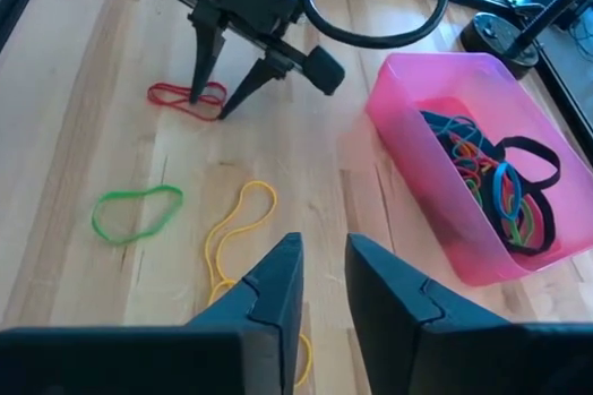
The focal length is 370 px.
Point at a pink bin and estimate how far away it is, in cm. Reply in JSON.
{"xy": [422, 157], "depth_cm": 36.3}
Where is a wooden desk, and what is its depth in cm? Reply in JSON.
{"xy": [37, 135], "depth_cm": 29.6}
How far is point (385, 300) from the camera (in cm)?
7.5
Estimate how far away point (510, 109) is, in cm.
45.5
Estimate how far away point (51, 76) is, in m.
0.329
